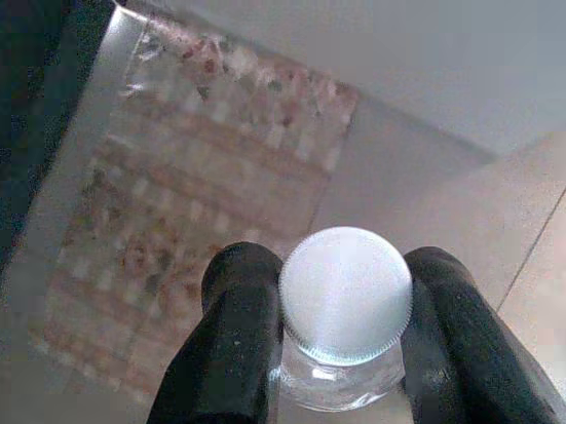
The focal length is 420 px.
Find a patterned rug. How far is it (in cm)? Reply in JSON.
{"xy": [217, 154], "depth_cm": 70.6}
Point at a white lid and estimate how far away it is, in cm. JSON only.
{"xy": [344, 279], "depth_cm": 8.6}
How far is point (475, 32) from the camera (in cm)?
38.8
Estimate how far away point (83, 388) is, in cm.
76.5
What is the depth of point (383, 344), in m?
0.09
